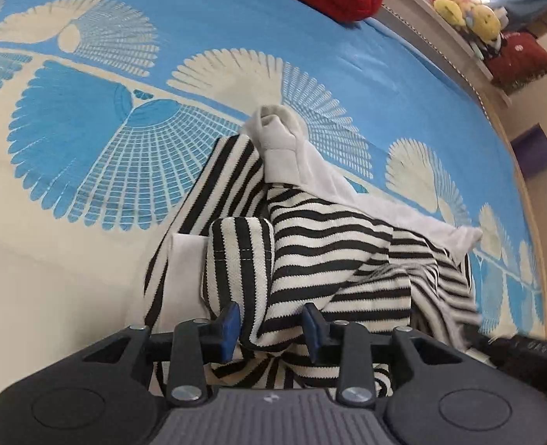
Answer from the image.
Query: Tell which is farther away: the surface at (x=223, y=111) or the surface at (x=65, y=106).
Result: The surface at (x=223, y=111)
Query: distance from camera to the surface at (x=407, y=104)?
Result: ~505 mm
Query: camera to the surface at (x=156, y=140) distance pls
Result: ~234 mm
